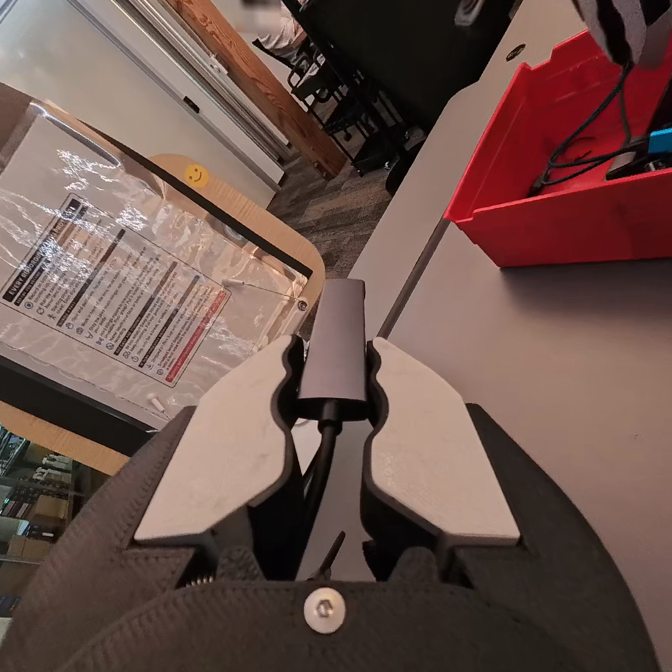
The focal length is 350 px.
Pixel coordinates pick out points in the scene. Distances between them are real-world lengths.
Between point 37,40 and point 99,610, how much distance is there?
4.435 m

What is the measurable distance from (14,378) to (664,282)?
597mm

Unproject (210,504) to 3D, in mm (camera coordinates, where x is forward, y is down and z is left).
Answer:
(66, 33, 24)

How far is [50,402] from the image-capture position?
0.353m

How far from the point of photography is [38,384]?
1.150 ft

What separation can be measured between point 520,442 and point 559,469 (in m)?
0.037

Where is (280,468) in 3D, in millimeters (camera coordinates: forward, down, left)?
(73, 29, 12)

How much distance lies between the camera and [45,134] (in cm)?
35.6

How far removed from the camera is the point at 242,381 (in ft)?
0.334

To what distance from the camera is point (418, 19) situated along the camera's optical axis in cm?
87.9

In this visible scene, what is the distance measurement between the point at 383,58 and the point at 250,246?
68.3cm

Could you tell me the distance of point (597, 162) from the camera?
0.397m

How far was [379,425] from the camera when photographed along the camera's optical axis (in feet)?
0.295

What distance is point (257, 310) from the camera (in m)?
0.414

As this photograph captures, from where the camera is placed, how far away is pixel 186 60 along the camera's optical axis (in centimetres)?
399.6

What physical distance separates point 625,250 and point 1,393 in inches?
23.42

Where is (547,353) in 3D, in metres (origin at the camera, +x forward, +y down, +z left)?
(0.331, 0.019, -0.199)

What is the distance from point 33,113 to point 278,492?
461 millimetres
